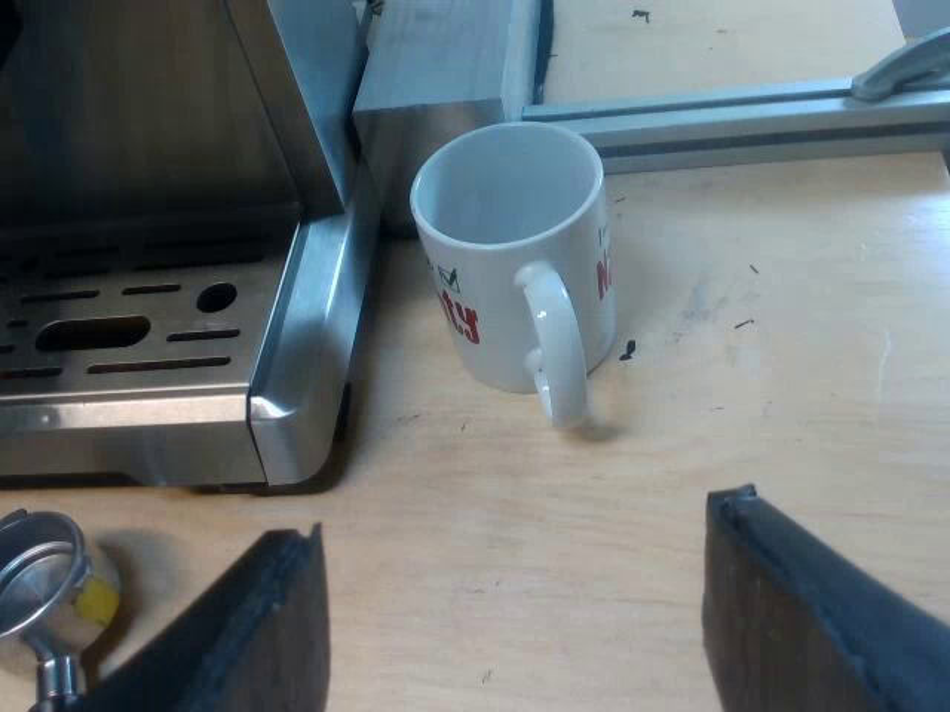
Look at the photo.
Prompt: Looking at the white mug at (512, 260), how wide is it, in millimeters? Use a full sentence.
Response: To grasp the white mug at (512, 260), the gripper must open about 78 mm.

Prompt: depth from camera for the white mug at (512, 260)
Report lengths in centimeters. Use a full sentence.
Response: In this image, the depth of the white mug at (512, 260) is roughly 35.7 cm.

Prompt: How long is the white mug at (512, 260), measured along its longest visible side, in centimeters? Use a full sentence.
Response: Lengthwise, the white mug at (512, 260) comes in at around 12.0 cm.

